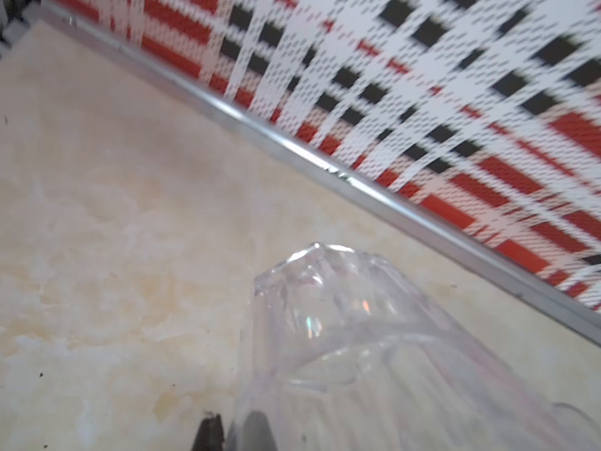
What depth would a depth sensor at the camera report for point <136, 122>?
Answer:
About 303 millimeters.
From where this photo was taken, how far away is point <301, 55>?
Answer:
About 337 millimeters.
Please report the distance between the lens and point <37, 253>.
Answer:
About 227 millimeters.
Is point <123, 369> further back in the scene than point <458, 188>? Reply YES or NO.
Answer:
NO.
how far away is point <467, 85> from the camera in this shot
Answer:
About 334 millimeters.
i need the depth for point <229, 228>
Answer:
About 312 millimeters.
